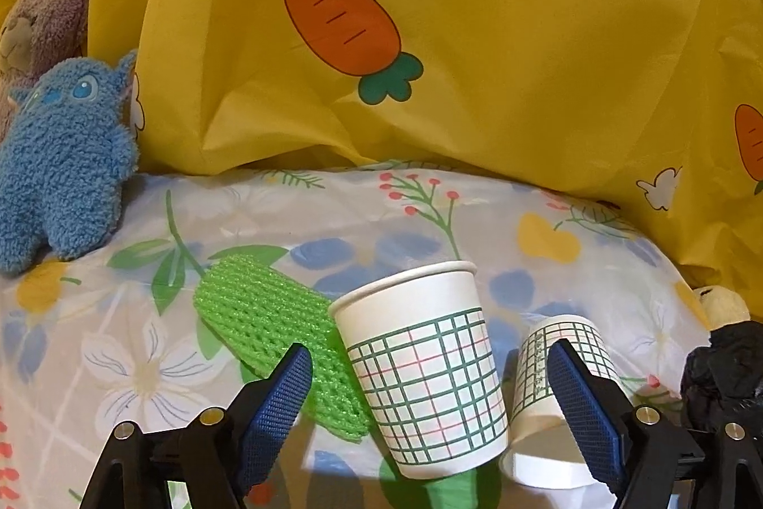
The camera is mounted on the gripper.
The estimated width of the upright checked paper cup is 2 inches.
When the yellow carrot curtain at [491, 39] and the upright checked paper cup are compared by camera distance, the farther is the yellow carrot curtain.
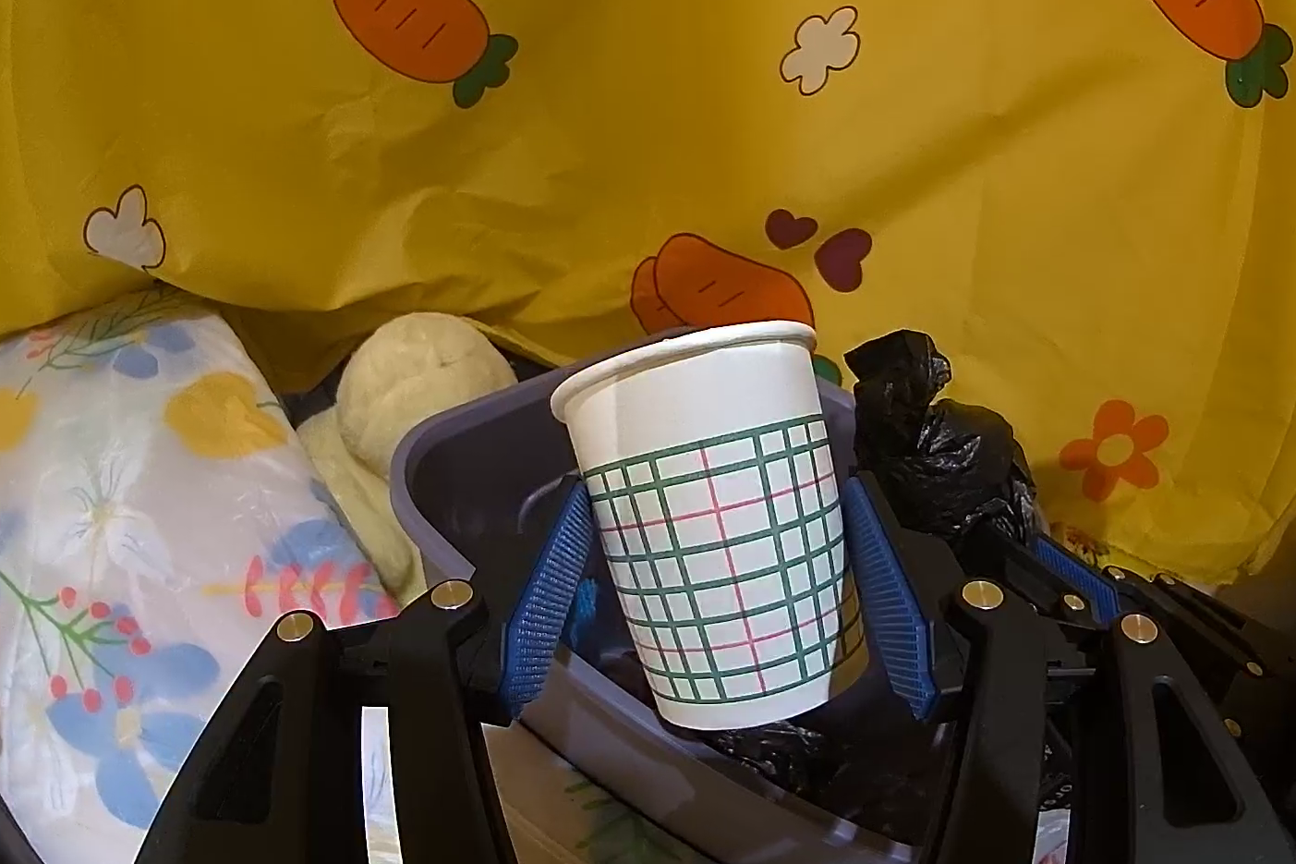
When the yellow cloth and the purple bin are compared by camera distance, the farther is the yellow cloth.
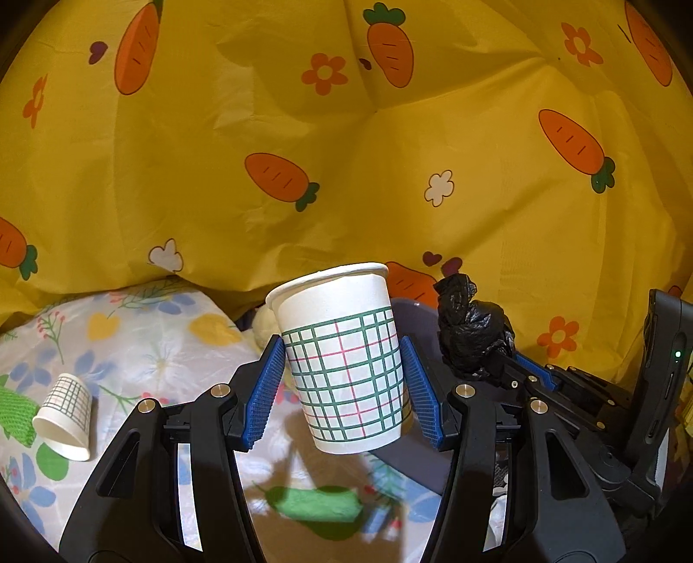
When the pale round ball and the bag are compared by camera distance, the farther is the pale round ball.
